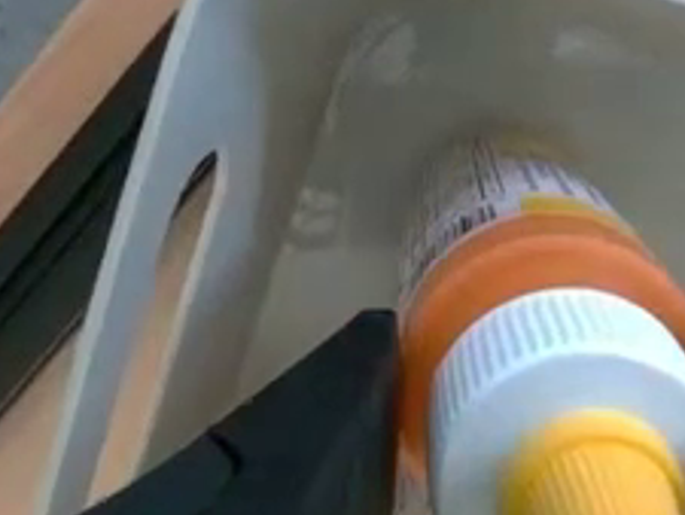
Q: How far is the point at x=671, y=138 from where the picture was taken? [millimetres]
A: Around 174 millimetres.
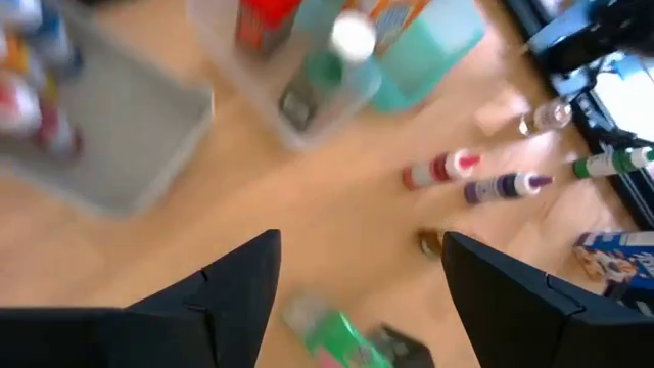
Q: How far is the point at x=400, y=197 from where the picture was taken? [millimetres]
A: Around 434 millimetres.
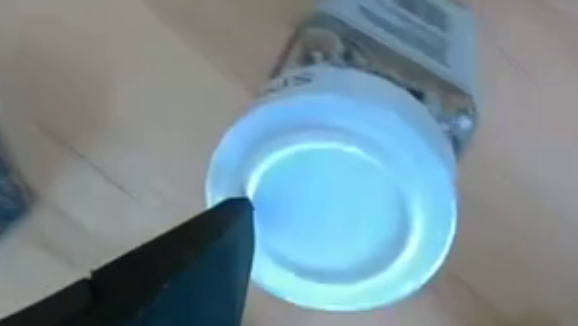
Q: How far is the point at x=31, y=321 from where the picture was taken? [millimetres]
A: Around 70 millimetres.
